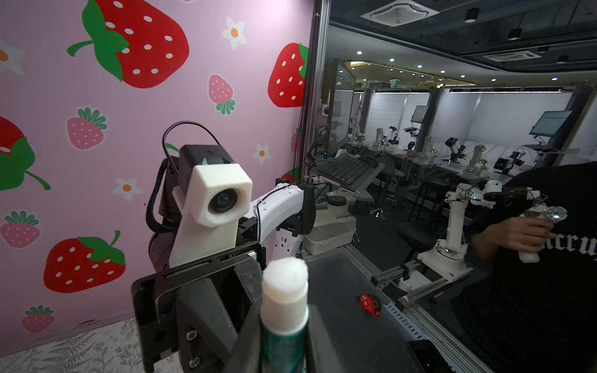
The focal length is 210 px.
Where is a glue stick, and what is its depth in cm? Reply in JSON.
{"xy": [287, 312], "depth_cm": 6.4}
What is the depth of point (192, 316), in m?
0.12
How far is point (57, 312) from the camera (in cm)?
57.0
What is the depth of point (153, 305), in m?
0.14
